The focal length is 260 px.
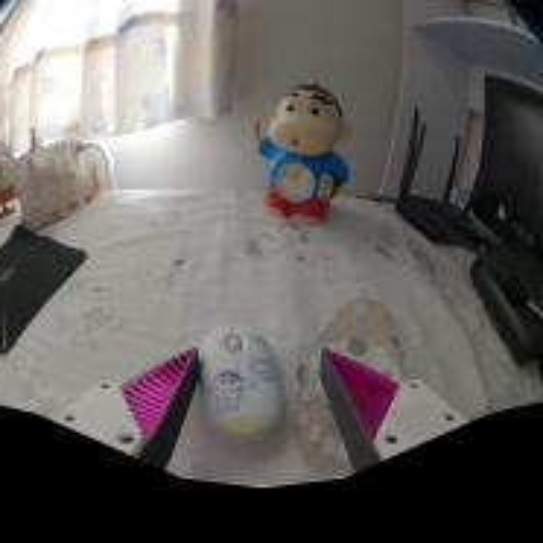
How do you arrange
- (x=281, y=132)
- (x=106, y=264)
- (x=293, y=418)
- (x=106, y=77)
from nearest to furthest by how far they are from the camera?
(x=293, y=418)
(x=106, y=264)
(x=281, y=132)
(x=106, y=77)

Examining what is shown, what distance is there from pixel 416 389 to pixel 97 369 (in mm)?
236

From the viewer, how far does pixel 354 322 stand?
0.845ft

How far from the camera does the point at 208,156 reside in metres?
0.668

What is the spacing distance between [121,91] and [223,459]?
26.86 inches

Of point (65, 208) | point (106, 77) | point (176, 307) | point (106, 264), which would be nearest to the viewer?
point (176, 307)

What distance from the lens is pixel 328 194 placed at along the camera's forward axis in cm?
37.5

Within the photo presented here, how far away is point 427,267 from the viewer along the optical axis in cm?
35.2

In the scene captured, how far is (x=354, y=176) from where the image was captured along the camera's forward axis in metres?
0.708

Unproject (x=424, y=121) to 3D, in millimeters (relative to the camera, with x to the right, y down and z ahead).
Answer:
(453, -425, 541)

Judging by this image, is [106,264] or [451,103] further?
[451,103]

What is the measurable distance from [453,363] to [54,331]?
0.435 m

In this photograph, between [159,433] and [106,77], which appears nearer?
[159,433]

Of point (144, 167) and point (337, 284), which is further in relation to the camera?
point (144, 167)

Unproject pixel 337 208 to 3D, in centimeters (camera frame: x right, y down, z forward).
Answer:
(12.6, -11.8, 46.6)

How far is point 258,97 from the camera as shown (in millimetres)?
567

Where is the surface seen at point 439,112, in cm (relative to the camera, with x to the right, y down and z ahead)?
(51.0, -46.1, 51.7)

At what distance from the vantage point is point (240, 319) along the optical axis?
0.810 feet

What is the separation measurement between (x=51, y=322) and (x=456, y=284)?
55.0cm

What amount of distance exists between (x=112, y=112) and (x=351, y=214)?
630 millimetres

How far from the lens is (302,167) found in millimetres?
358

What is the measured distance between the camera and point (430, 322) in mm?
262

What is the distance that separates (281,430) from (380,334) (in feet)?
0.474
